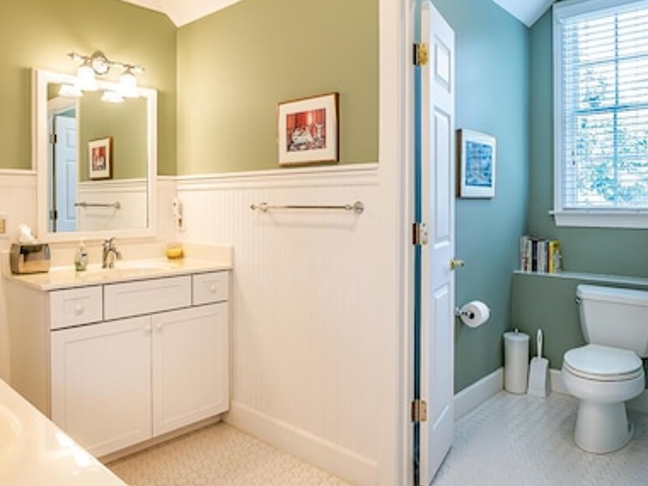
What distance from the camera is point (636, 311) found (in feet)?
9.75

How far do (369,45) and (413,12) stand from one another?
0.72 feet

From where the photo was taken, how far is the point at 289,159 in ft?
8.22

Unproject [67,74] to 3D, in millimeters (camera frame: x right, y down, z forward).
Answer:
(-1368, -899, 2604)

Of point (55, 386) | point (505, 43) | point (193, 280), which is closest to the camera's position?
point (55, 386)

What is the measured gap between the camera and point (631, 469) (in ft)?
8.46

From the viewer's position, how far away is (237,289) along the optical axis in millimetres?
2844

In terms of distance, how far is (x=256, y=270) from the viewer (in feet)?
8.97

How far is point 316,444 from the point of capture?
8.25 ft

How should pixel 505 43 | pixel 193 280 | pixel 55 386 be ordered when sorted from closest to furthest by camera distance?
1. pixel 55 386
2. pixel 193 280
3. pixel 505 43

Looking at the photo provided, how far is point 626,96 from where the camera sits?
3289 mm

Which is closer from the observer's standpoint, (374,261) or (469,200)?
(374,261)

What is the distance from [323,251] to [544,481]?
1.40 meters

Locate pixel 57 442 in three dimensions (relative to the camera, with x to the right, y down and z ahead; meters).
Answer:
(-0.51, 0.38, 1.00)

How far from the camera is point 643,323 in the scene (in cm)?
296

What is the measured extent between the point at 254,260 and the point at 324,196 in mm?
589

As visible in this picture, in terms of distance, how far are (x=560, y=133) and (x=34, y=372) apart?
341 cm

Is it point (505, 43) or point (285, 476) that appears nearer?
point (285, 476)

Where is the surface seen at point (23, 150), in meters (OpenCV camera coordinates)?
(-1.52, -0.46, 2.48)

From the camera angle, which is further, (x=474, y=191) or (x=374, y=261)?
(x=474, y=191)

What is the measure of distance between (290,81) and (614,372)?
2092 millimetres

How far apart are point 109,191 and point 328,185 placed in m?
1.34

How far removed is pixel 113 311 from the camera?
236cm
